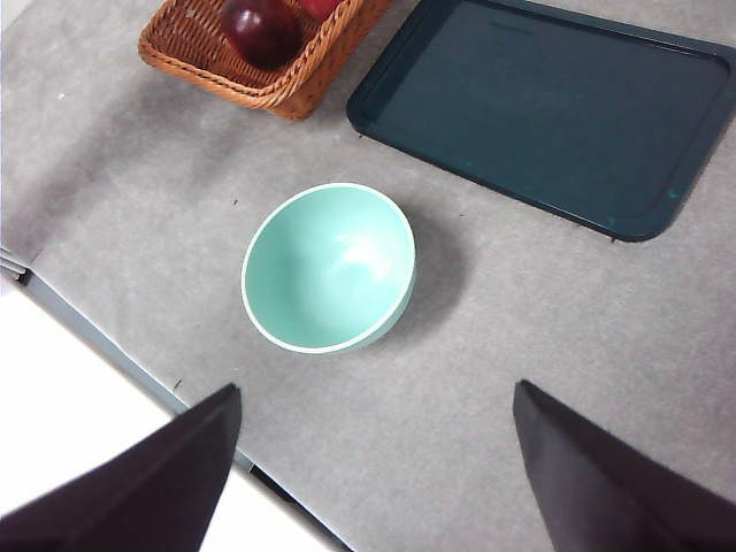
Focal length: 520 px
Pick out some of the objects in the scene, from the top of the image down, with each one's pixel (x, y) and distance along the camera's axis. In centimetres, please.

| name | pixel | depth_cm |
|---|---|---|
| dark red apple | [266, 33] | 45.8 |
| brown wicker basket | [185, 40] | 50.2 |
| dark green tray | [607, 127] | 37.1 |
| mint green bowl | [330, 269] | 38.9 |

